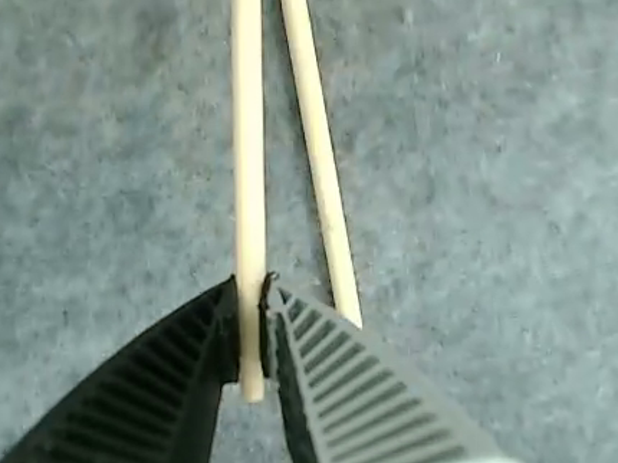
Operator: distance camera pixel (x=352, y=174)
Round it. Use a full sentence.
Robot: The z-distance from the camera to pixel (x=352, y=174) is 16 cm.
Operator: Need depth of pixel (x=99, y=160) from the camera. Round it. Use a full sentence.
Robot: Pixel (x=99, y=160) lies at roughly 15 cm from the camera.
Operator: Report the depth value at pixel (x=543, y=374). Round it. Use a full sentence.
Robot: The photo places pixel (x=543, y=374) at a depth of 17 cm.
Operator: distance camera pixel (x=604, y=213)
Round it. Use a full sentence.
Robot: Along the camera's viewing axis, pixel (x=604, y=213) is 17 cm out.
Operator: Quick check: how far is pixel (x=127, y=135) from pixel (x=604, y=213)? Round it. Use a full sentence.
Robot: Pixel (x=127, y=135) and pixel (x=604, y=213) are 12 cm apart.
